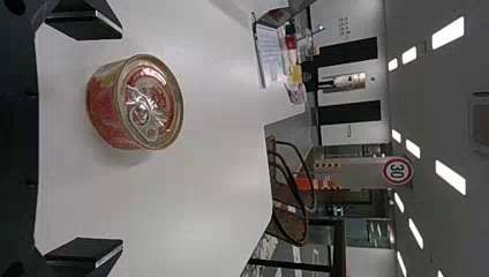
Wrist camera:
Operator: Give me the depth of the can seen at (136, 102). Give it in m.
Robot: 0.187m
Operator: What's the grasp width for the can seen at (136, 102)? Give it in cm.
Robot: 7.9cm
